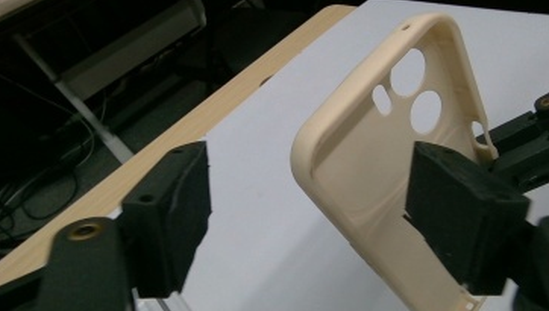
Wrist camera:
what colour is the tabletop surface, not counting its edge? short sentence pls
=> The tabletop surface is white or light grey.
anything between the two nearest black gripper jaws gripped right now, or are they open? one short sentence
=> The two jaws are open with a gap between them, not closed together on anything.
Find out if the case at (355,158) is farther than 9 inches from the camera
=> no
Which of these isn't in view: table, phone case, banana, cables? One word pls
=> Banana
